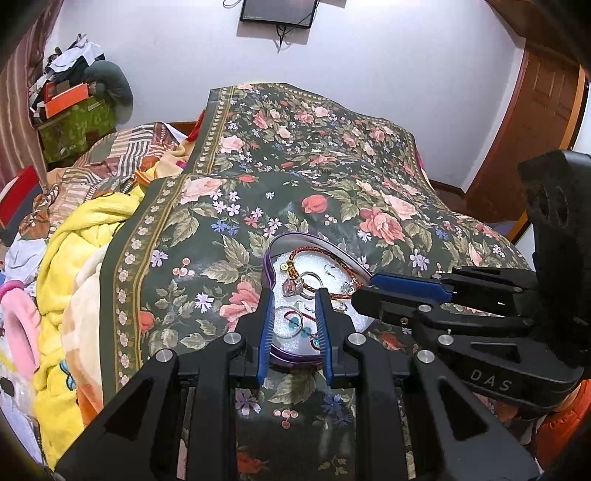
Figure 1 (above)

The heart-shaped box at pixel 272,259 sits 6.8in from the camera.
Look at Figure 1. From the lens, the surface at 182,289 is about 6.1in away.
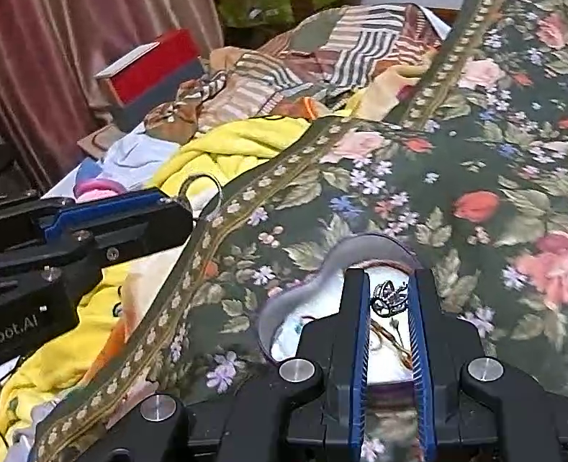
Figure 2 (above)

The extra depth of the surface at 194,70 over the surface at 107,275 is 27.1in.
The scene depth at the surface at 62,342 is 18.4in.
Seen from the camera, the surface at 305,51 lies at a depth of 40.8in.
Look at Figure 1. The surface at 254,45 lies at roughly 37.4in from the camera.
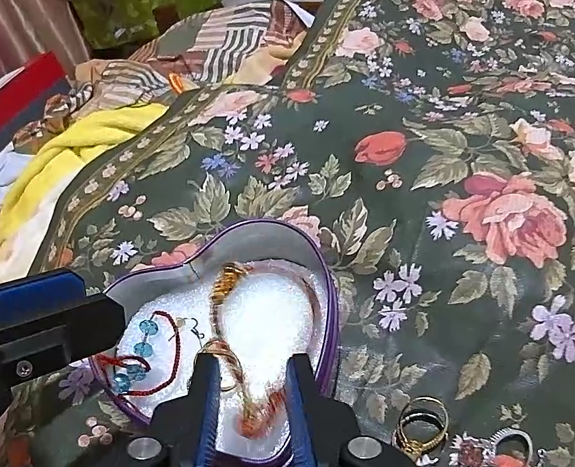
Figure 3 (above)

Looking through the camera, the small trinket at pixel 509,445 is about 5.2in away.
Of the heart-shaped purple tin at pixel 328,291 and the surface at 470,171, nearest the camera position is the heart-shaped purple tin at pixel 328,291.
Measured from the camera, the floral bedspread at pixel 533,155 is 8.0in away.
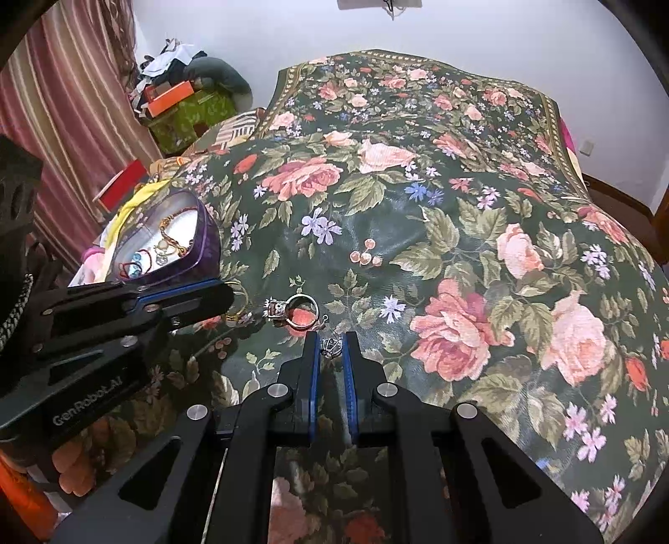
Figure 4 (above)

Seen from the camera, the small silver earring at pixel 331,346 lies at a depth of 5.6in.
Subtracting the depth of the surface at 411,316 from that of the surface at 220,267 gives 2.0in.
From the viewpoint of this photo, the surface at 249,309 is 6.5in away.
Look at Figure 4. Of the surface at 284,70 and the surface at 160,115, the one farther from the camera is the surface at 160,115.
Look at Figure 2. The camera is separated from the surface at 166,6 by 62.8in.
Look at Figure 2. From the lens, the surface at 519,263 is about 9.0in away.
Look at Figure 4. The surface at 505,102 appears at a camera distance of 15.4in.
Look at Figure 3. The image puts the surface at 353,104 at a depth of 10.4in.
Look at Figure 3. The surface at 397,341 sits 6.7in from the camera.
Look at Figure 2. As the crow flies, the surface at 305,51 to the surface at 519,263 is 36.7in.
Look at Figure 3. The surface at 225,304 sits 6.6in from the camera.
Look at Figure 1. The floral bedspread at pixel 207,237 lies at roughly 7.7in from the camera.
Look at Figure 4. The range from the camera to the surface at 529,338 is 3.8in.
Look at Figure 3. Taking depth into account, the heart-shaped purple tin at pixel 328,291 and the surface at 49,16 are 69.3in apart.
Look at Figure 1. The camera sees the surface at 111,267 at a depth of 6.1in.
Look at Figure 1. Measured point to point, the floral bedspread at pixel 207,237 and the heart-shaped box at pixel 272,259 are 2.7in apart.
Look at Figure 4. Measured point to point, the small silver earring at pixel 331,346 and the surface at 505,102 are 26.1in apart.
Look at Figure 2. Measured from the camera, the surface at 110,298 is 18.5in away.
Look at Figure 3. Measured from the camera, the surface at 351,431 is 3.3in away.
